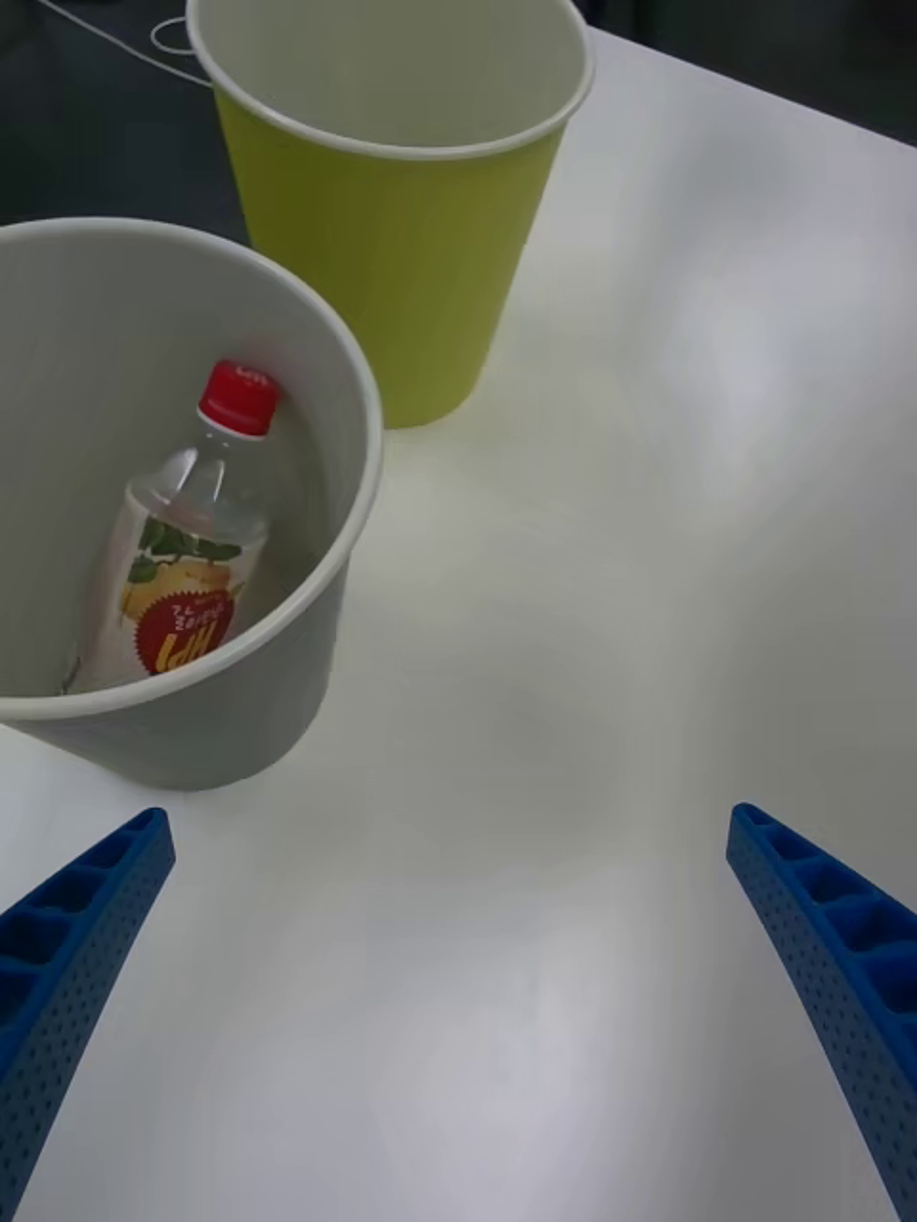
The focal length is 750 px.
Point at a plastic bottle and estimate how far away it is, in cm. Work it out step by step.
Position in the image: (176, 566)
Edges: (118, 516), (256, 562)
Size in the image = sqrt((256 - 118)**2 + (562 - 516)**2) = 145 px
Physical size ~ 6.6 cm
Distance from the camera = focal length * physical size / size in the image = 750 * 6.6 / 145 = 34.1 cm
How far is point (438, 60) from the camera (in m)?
0.464
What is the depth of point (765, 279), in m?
0.689
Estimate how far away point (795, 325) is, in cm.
66.8
